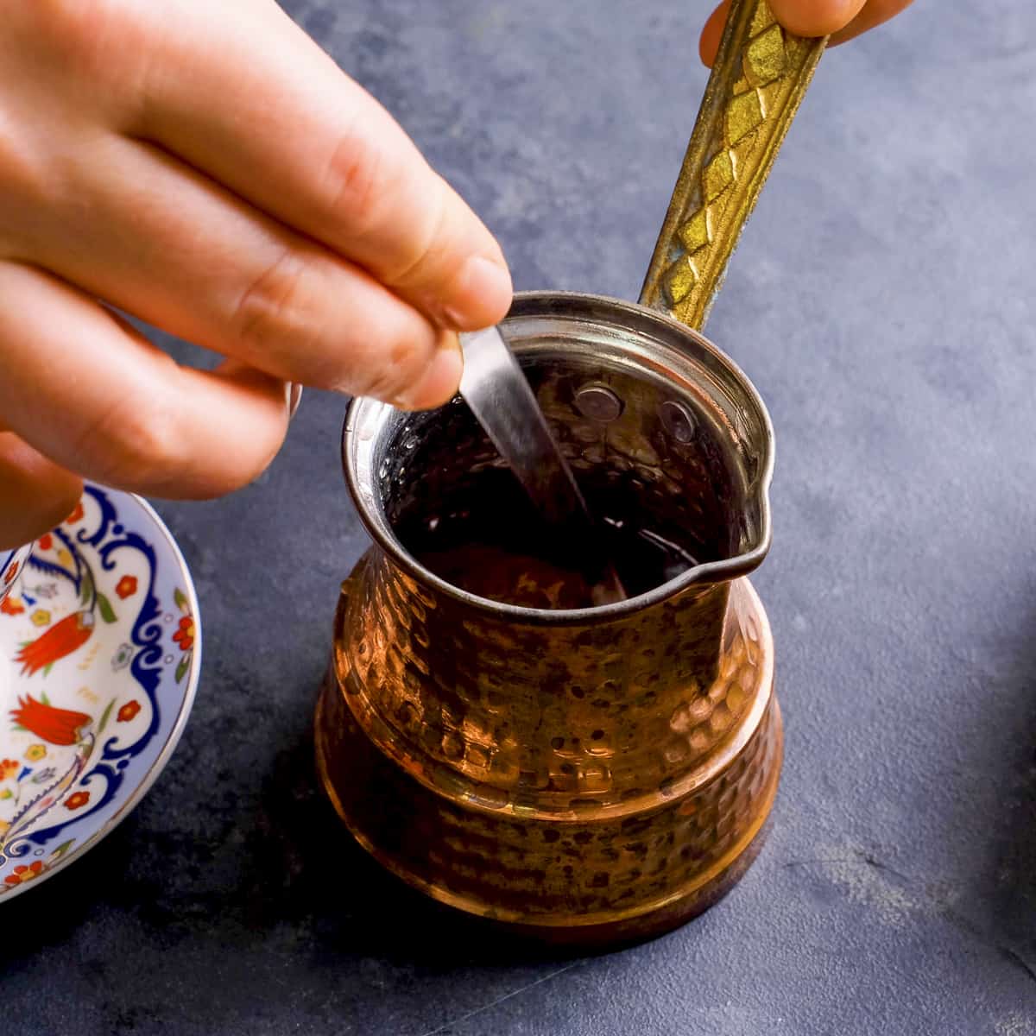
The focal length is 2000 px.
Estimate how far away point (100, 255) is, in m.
0.277
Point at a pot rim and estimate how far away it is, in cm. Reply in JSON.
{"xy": [596, 611], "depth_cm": 31.4}
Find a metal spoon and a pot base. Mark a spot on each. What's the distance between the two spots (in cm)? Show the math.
Metal spoon: pixel (533, 451), depth ≈ 35.3 cm
Pot base: pixel (559, 849), depth ≈ 35.5 cm
Difference in the image plane ≈ 7.1 cm
Depth difference = 35.5 − 35.3 = 0.2 cm
Distance = √(difference in the image plane² + depth difference²) = √(7.1² + 0.2²) = 7.1 cm
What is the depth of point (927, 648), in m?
0.423
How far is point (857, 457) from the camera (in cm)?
45.7
